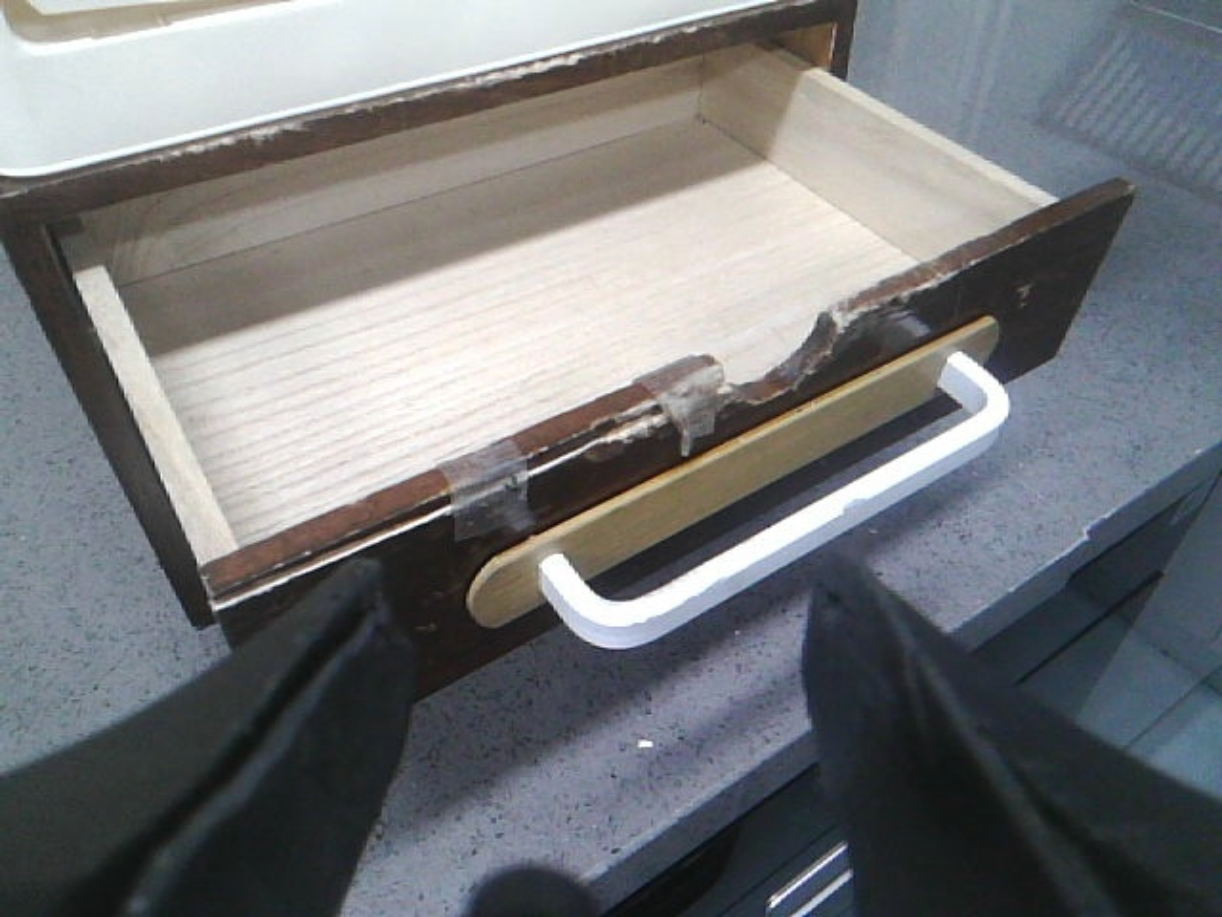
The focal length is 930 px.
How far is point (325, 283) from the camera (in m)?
0.386
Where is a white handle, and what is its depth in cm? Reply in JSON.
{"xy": [604, 621], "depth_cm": 23.6}
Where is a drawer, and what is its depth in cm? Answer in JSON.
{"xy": [413, 344], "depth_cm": 36.1}
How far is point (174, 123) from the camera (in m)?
0.292
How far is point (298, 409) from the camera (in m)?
0.336
